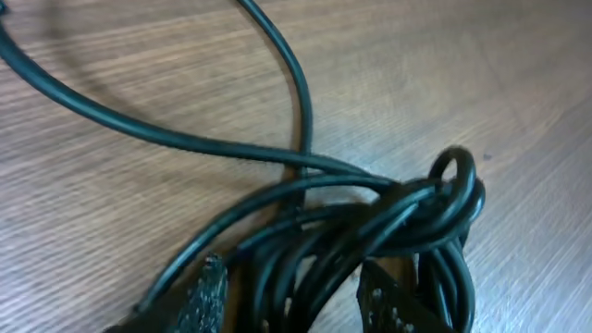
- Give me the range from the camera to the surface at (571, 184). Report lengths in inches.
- 9.2 inches, roughly.
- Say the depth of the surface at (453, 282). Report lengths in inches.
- It's about 5.1 inches away.
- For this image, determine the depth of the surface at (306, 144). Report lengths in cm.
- About 14.3 centimetres.
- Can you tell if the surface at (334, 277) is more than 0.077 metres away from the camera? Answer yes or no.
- yes
